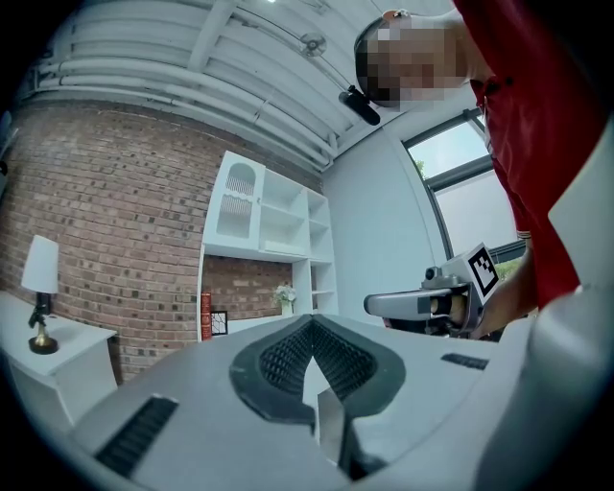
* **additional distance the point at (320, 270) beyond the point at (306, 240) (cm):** 22
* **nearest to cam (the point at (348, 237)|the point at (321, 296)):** point at (321, 296)
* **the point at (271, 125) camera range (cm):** 117
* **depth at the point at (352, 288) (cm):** 141
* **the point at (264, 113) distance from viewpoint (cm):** 110
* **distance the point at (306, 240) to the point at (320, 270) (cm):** 38
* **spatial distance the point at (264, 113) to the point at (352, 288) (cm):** 196
